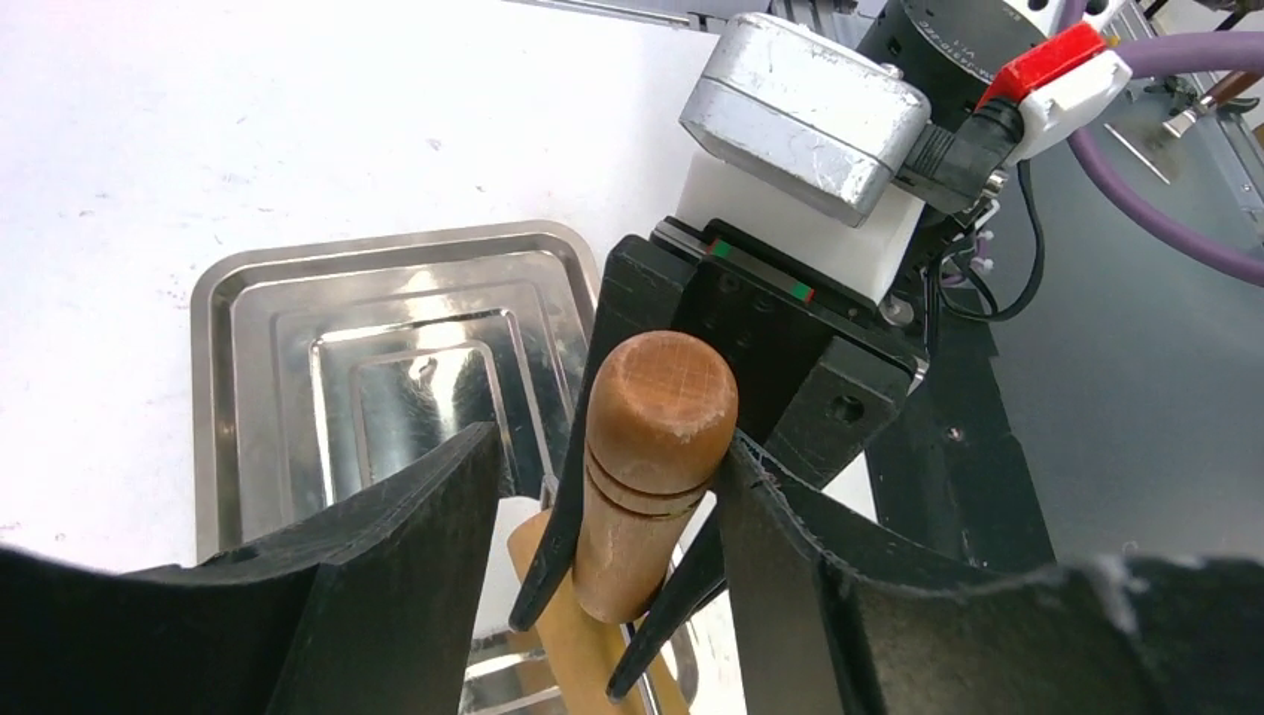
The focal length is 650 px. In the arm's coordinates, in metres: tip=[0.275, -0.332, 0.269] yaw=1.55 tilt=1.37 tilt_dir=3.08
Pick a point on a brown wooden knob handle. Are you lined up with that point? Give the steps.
Brown wooden knob handle: pixel (665, 386)
Spot straight below the gripper: (606, 438)
Error right in the picture ≈ 0.004 m
Error up in the picture ≈ -0.004 m
Picture right, in the arm's axes = (cos(yaw), sin(yaw)) = (cos(1.55), sin(1.55)) = (0.021, 1.000)
Picture up, in the arm's axes = (-sin(yaw), cos(yaw)) = (-1.000, 0.021)
Move = error right · picture right + error up · picture up = 0.004 · (0.021, 1.000) + (-0.004) · (-1.000, 0.021) = (0.004, 0.004) m
New position = tip + move = (0.275, -0.332) + (0.004, 0.004) = (0.279, -0.328) m
Length of the move = √(0.004² + 0.004²) = 0.006 m
Lined up (within 0.02 m)? 0.006 < 0.02, so yes
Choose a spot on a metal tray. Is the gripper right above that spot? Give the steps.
Metal tray: pixel (379, 341)
Spot straight below the gripper: (606, 438)
Error right in the picture ≈ -0.113 m
Error up in the picture ≈ 0.153 m
Picture right, in the arm's axes = (cos(yaw), sin(yaw)) = (cos(1.55), sin(1.55)) = (0.021, 1.000)
Picture up, in the arm's axes = (-sin(yaw), cos(yaw)) = (-1.000, 0.021)
Move = error right · picture right + error up · picture up = -0.113 · (0.021, 1.000) + 0.153 · (-1.000, 0.021) = (-0.155, -0.110) m
New position = tip + move = (0.275, -0.332) + (-0.155, -0.110) = (0.120, -0.442) m
Length of the move = √((-0.155)² + (-0.110)²) = 0.190 m
Lined up (within 0.02 m)? 0.190 ≥ 0.02, so no
